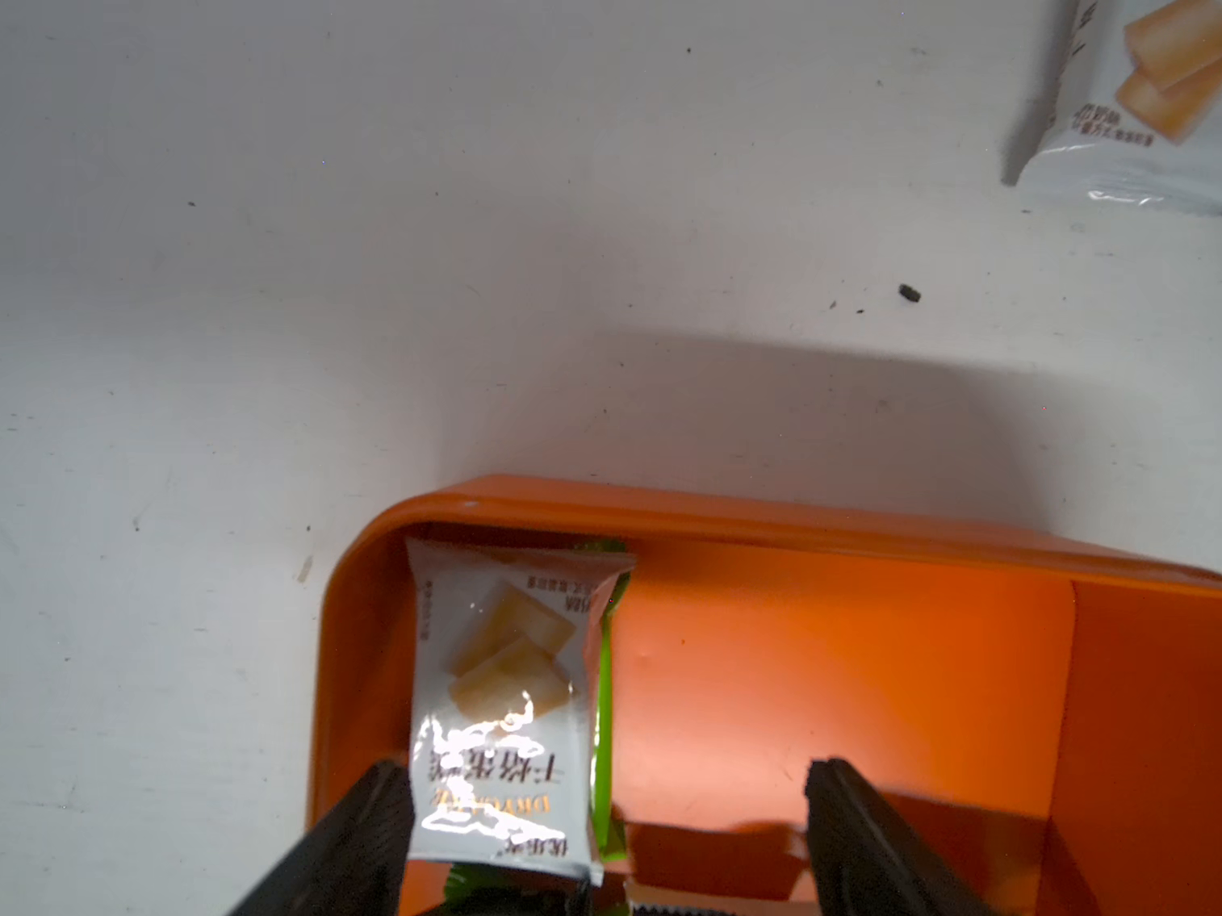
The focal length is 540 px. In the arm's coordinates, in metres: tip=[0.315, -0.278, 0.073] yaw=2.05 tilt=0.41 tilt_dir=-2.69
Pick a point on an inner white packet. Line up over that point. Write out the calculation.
Inner white packet: at (500, 696)
Spot straight below the gripper: (610, 669)
Error right in the picture ≈ -0.025 m
Error up in the picture ≈ 0.002 m
Picture right, in the arm's axes = (cos(yaw), sin(yaw)) = (cos(2.05), sin(2.05)) = (-0.461, 0.887)
Picture up, in the arm's axes = (-sin(yaw), cos(yaw)) = (-0.887, -0.461)
Move = error right · picture right + error up · picture up = -0.025 · (-0.461, 0.887) + 0.002 · (-0.887, -0.461) = (0.010, -0.023) m
Target = tip + move = (0.315, -0.278) + (0.010, -0.023) = (0.325, -0.301) m
Distance to move = √(0.010² + (-0.023)²) = 0.025 m
Lined up before moving (within 0.02 m)? 0.025 ≥ 0.02, so no
